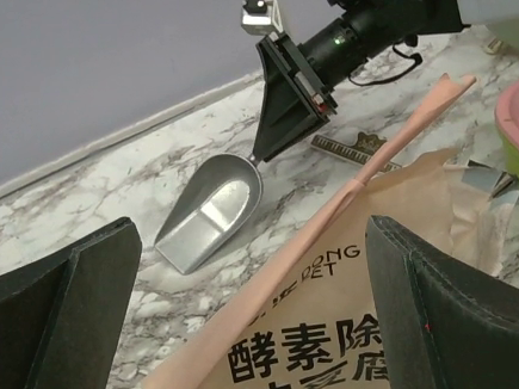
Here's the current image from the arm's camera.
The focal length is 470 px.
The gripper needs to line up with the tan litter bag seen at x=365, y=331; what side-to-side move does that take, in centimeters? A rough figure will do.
Right by 5 cm
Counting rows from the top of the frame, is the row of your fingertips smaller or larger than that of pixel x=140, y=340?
Smaller
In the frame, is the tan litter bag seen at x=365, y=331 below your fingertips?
Yes
